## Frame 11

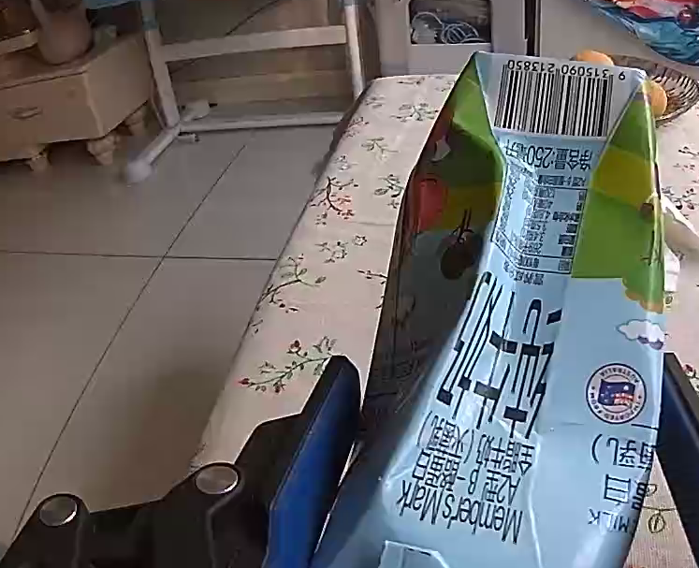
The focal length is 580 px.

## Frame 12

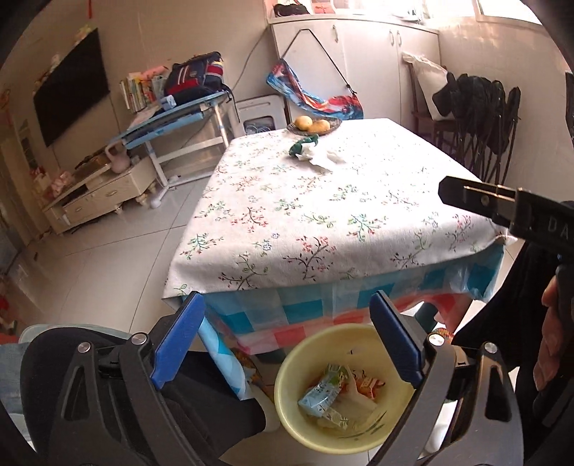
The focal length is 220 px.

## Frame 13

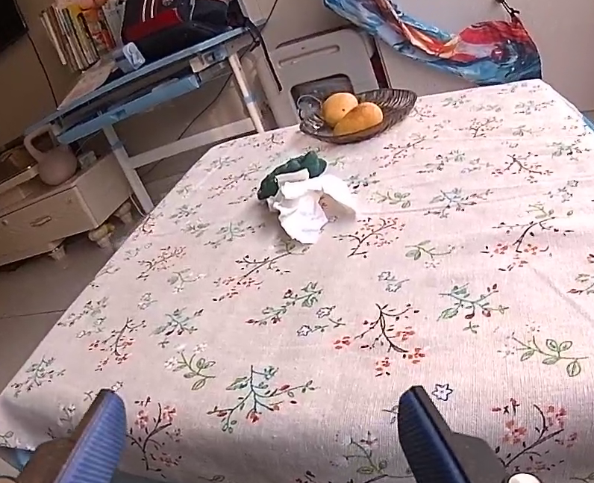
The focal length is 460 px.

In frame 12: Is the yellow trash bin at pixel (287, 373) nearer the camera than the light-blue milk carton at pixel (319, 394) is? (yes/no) Yes.
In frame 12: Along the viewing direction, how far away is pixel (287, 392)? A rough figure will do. Depth: 290 millimeters.
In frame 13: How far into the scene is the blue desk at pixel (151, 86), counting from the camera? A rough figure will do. Its depth is about 1226 millimeters.
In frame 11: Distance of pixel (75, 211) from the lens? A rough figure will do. Pixel (75, 211) sits about 1392 millimeters away.
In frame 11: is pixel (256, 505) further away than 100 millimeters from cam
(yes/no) No.
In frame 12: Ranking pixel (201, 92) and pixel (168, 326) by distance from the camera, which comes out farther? Pixel (201, 92) is deeper.
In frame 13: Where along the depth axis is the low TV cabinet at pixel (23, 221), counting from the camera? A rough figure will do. It's about 1747 millimeters away.
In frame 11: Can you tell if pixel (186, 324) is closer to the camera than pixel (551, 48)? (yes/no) Yes.
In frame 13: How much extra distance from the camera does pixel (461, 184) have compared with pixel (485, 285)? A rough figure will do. 113 millimeters behind.
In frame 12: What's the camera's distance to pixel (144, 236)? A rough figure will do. Pixel (144, 236) sits about 1121 millimeters away.
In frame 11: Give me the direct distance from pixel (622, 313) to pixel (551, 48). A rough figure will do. It comes to 1331 millimeters.
